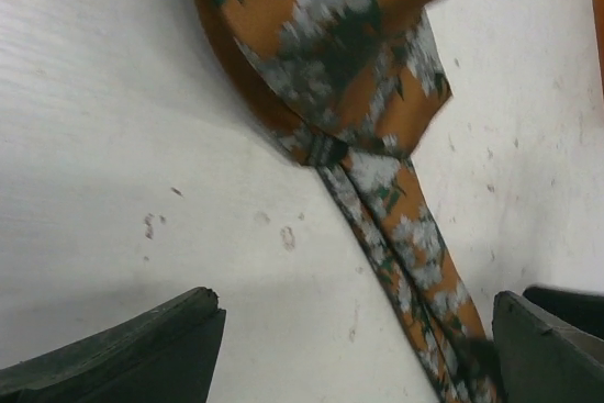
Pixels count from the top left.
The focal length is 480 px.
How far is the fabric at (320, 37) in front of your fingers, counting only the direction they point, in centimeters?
6.0 centimeters
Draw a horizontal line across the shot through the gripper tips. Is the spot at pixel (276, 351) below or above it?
below
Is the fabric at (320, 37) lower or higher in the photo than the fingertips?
higher
